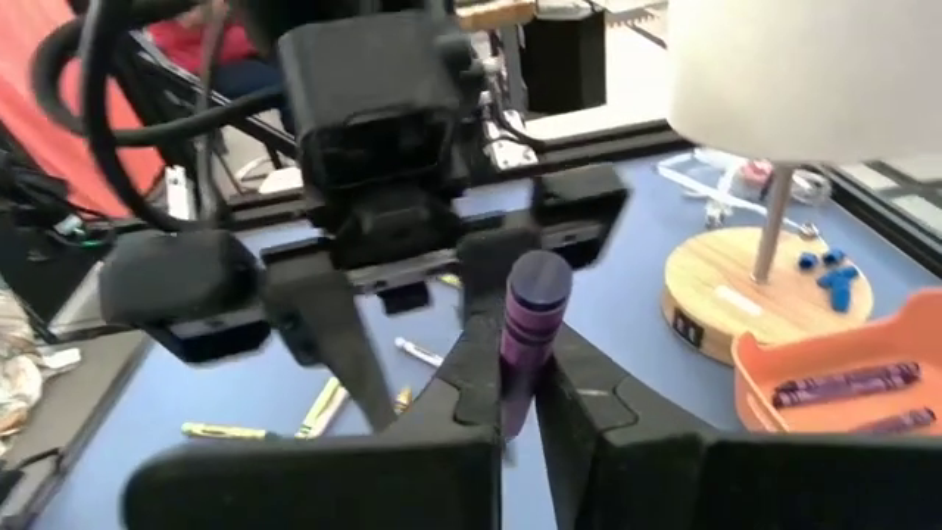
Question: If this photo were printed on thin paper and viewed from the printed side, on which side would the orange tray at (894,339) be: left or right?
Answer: right

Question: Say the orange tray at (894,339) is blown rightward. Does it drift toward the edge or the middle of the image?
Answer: the edge

